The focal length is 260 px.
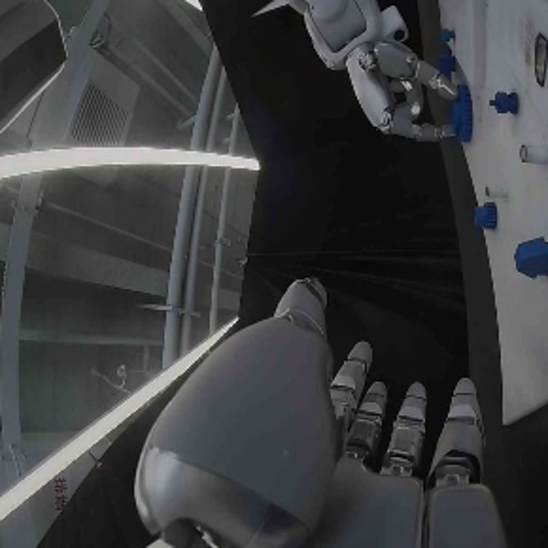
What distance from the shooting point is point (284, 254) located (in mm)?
1394

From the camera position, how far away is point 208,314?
2.625m

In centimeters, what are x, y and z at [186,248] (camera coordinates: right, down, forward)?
(-84.3, -20.4, 240.2)

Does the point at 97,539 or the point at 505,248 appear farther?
the point at 97,539

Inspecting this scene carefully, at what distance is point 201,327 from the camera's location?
2.548 m

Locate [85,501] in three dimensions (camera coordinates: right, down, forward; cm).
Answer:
(-65.9, 60.3, 60.7)

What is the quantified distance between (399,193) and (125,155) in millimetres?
1652

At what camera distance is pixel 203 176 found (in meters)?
2.587

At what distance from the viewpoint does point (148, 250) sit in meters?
2.423

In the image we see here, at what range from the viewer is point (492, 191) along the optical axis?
6.44 inches

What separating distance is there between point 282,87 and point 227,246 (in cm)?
156.8

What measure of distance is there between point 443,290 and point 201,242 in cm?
224.9

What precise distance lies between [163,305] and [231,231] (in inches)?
36.85

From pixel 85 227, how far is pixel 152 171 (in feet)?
2.731

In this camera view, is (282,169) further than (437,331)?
Yes

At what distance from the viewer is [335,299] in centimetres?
105.9

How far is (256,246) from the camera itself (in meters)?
1.544

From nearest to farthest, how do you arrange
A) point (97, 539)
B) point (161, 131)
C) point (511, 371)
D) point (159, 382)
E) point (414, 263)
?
point (511, 371), point (97, 539), point (414, 263), point (159, 382), point (161, 131)

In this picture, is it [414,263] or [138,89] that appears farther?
[138,89]

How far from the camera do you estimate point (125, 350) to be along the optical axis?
7.492ft

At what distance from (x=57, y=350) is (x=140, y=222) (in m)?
1.282

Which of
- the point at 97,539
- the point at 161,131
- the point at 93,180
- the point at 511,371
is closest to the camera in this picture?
the point at 511,371

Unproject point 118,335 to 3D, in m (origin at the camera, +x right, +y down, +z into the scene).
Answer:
(-1.500, 0.444, 2.194)
